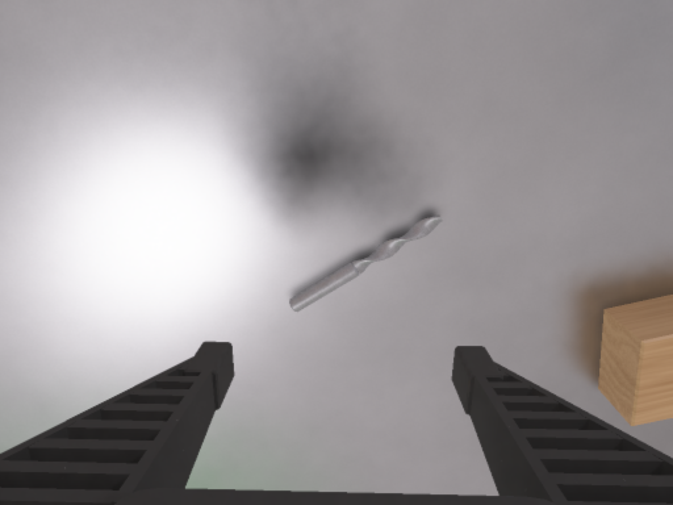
- Say the depth of point (84, 13).
- 0.142 m
- What distance separates point (433, 414) from the camera?
- 0.232 m
- What's the distance from my viewpoint to point (355, 328)?
- 0.204 m
- How far does point (360, 147) lie from the point of view of this shot?
- 0.167 m
- What depth does the camera see point (617, 236) at?
- 0.192 m
